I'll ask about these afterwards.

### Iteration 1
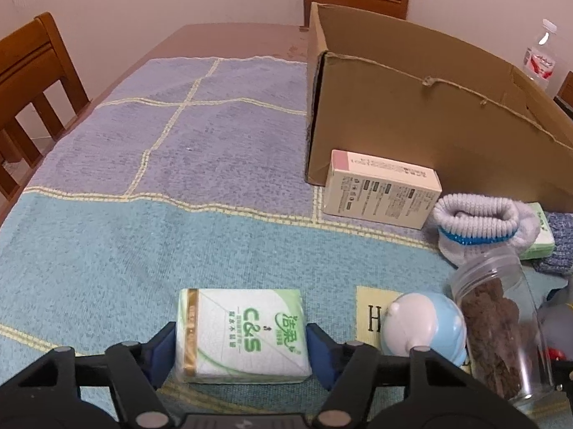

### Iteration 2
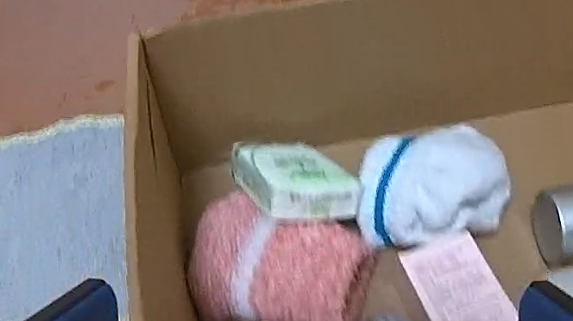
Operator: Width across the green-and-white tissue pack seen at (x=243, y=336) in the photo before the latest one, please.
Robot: The green-and-white tissue pack seen at (x=243, y=336) in the photo before the latest one: about 6.0cm.
